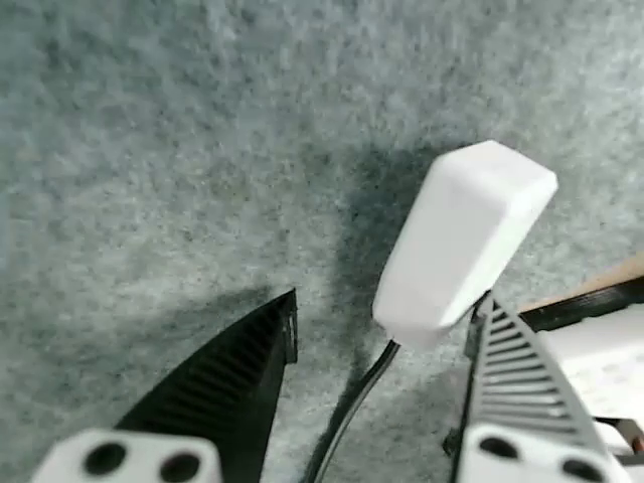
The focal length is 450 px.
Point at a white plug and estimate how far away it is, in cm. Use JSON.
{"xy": [484, 193], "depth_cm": 8.6}
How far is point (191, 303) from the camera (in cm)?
12.9
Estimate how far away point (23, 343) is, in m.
0.128
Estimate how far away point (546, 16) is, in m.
0.100
